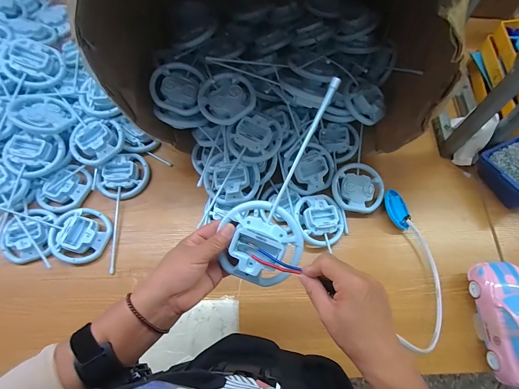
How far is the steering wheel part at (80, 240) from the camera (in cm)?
54.2
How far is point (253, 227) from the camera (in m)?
0.309
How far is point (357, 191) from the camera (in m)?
0.547
